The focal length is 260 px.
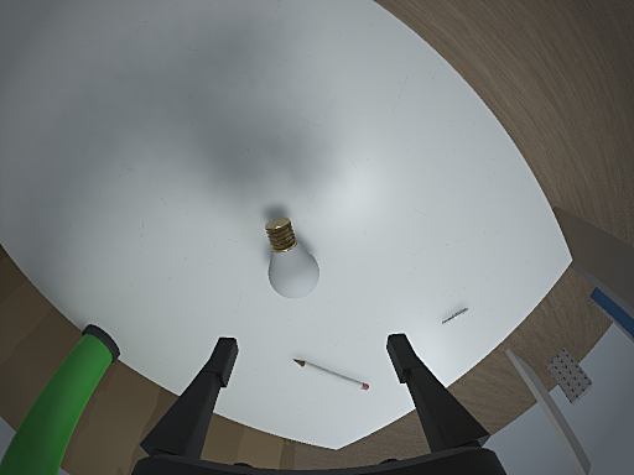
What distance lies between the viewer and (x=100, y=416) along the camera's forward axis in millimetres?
367

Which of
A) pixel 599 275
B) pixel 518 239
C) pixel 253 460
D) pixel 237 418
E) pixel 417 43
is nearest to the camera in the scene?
pixel 417 43

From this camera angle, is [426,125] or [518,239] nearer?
[426,125]

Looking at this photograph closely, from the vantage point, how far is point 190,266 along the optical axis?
0.291m

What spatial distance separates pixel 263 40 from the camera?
196 millimetres

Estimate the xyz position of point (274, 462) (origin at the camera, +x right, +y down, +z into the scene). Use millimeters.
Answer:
(-132, 694, 574)

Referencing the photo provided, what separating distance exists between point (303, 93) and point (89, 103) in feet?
0.902

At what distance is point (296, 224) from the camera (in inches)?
10.73

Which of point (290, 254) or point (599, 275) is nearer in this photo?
point (290, 254)

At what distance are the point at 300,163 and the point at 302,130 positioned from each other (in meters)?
0.034

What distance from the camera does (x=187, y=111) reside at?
22.1 centimetres

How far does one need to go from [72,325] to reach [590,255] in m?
2.156

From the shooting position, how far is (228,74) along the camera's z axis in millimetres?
209

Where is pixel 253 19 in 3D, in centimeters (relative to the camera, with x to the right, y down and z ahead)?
(-6.3, -21.7, 18.5)

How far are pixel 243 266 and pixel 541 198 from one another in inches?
16.27

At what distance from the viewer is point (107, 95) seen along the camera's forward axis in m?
0.201

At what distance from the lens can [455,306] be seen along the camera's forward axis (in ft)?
1.067
